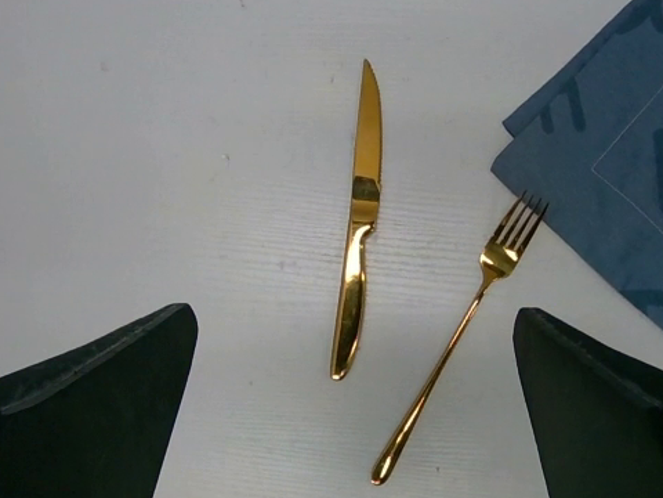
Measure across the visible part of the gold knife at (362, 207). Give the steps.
True size: about 19.8 cm
Endpoints: (345, 375), (376, 83)
Apparent size = sqrt((376 - 345)^2 + (375 - 83)^2) = 294 px
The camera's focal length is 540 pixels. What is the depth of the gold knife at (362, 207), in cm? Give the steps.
Depth = focal length * true size / apparent size = 540 * 19.8 / 294 = 36.4 cm
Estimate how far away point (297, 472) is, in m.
0.35
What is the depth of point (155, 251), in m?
0.37
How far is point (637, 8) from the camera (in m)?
0.37
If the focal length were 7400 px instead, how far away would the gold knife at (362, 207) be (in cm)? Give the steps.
Depth = focal length * true size / apparent size = 7400 * 19.8 / 294 = 498.4 cm
